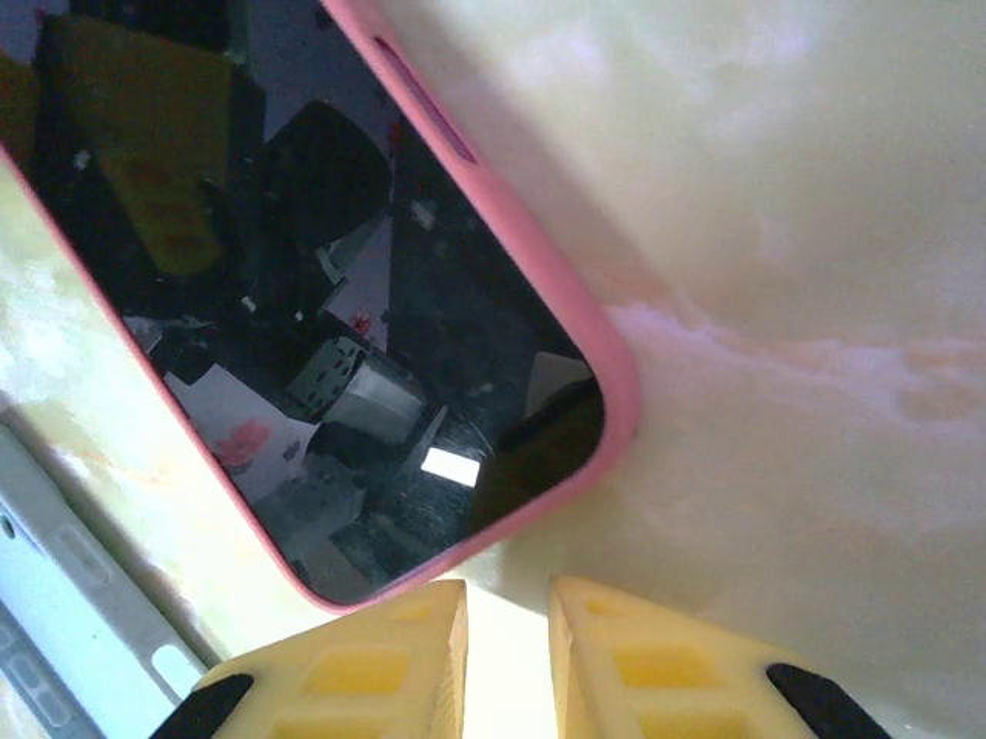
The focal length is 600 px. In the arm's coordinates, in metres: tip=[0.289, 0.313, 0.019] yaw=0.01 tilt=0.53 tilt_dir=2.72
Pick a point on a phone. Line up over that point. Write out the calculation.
Phone: pixel (395, 370)
Going straight down, the gripper lands at: (522, 589)
Offset right in the image ≈ -0.017 m
Offset up in the image ≈ 0.037 m
Image right, in the arm's axes = (cos(yaw), sin(yaw)) = (cos(0.01), sin(0.01)) = (1.000, 0.010)
Image up, in the arm's axes = (-sin(yaw), cos(yaw)) = (-0.010, 1.000)
Move = offset right × image right + offset up × image up = -0.017 × (1.000, 0.010) + 0.037 × (-0.010, 1.000) = (-0.017, 0.037) m
Target = tip + move = (0.289, 0.313) + (-0.017, 0.037) = (0.272, 0.350) m
Length of the move = √((-0.017)² + 0.037²) = 0.041 m
Lined up to begin with (within 0.02 m)? 0.041 ≥ 0.02, so no
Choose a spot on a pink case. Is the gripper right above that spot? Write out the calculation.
Pink case: pixel (590, 319)
Going straight down, the gripper lands at: (522, 589)
Offset right in the image ≈ 0.012 m
Offset up in the image ≈ 0.046 m
Image right, in the arm's axes = (cos(yaw), sin(yaw)) = (cos(0.01), sin(0.01)) = (1.000, 0.010)
Image up, in the arm's axes = (-sin(yaw), cos(yaw)) = (-0.010, 1.000)
Move = offset right × image right + offset up × image up = 0.012 × (1.000, 0.010) + 0.046 × (-0.010, 1.000) = (0.012, 0.046) m
Target = tip + move = (0.289, 0.313) + (0.012, 0.046) = (0.301, 0.359) m
Length of the move = √(0.012² + 0.046²) = 0.048 m
Lined up (within 0.02 m)? 0.048 ≥ 0.02, so no
